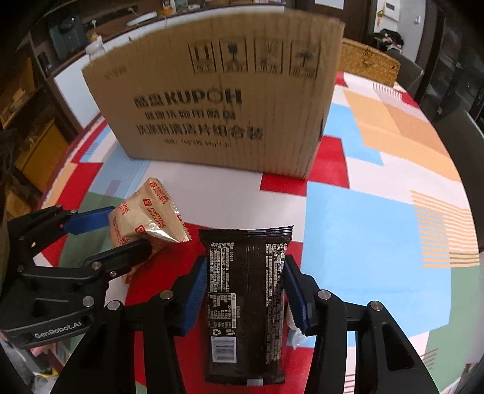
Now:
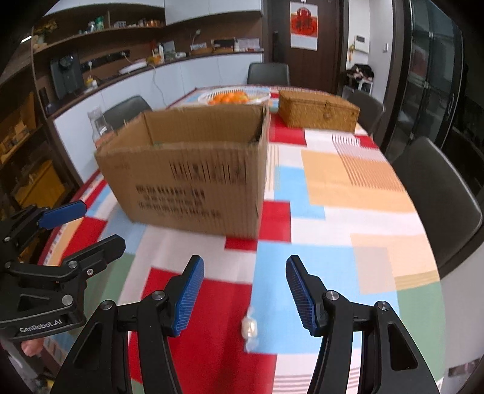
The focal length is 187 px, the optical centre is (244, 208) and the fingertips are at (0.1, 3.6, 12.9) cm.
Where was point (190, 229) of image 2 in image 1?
[210, 163]
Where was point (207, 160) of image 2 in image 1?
[255, 34]
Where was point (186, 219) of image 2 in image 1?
[206, 145]
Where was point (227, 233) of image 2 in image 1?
[266, 168]
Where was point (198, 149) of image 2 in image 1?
[243, 15]
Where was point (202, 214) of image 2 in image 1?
[232, 133]
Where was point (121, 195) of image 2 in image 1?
[115, 120]
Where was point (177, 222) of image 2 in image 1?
[192, 150]
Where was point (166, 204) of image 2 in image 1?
[177, 122]
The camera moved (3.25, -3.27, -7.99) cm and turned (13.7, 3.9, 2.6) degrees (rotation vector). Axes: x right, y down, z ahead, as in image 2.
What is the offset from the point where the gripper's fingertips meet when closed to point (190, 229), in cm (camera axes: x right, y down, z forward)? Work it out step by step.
In image 1: (210, 163)
Lens distortion: too large to triangulate
Estimated depth ≈ 27.6 cm
Right of the camera ≈ -8.2 cm
Down from the camera ≈ 3.2 cm
Offset = (right, down, depth) - fingertips = (-8.2, 3.2, 27.6) - (0.1, 3.6, 12.9) = (-8.3, -0.4, 14.7) cm
Would the fingertips close on that exact spot? no
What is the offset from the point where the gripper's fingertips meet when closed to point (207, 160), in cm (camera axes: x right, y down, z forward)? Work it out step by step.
In image 1: (255, 34)
Lens distortion: too large to triangulate
Estimated depth ≈ 17.2 cm
Right of the camera ≈ -3.6 cm
Down from the camera ≈ -4.6 cm
Offset = (right, down, depth) - fingertips = (-3.6, -4.6, 17.2) - (0.1, 3.6, 12.9) = (-3.7, -8.2, 4.3) cm
Would the fingertips close on that exact spot? no
